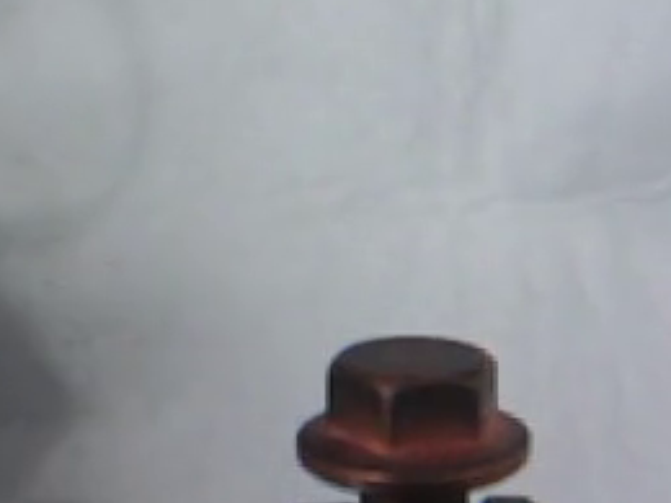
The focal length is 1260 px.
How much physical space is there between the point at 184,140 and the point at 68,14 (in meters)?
0.040

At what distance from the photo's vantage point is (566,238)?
9.84 inches

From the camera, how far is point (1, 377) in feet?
0.899

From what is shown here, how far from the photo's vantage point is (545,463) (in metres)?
0.246

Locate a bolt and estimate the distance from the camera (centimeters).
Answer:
(416, 416), 10.1 centimeters

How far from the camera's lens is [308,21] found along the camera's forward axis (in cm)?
26.7

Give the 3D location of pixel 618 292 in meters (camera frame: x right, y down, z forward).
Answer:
(0.056, 0.008, 0.246)

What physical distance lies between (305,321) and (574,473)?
2.44 inches

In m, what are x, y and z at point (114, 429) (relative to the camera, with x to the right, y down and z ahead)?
(-0.046, 0.037, 0.267)

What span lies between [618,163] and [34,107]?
0.126 meters

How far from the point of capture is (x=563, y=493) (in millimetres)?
245

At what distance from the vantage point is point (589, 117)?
0.251 metres

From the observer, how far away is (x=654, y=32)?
25.0 centimetres

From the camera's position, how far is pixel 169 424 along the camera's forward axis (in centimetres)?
26.5
